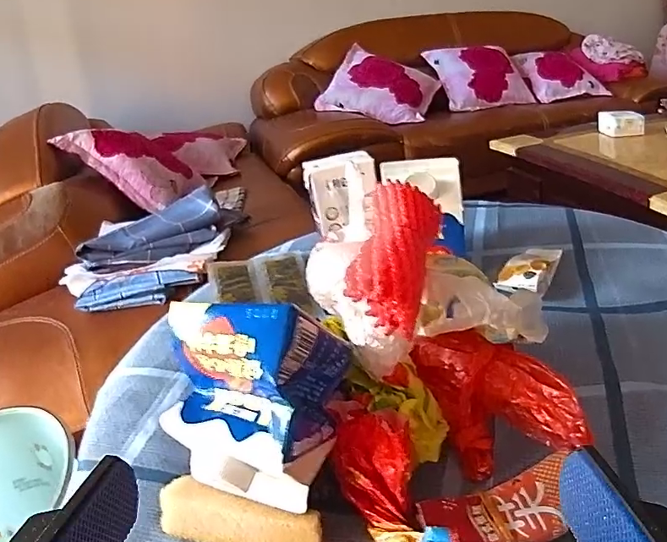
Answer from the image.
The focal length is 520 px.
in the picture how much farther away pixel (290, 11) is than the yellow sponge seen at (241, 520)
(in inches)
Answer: 92.9
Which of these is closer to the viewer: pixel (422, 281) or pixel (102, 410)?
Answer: pixel (422, 281)
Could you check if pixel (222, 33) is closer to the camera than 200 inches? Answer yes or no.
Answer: Yes
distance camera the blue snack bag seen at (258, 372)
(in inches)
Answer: 8.5
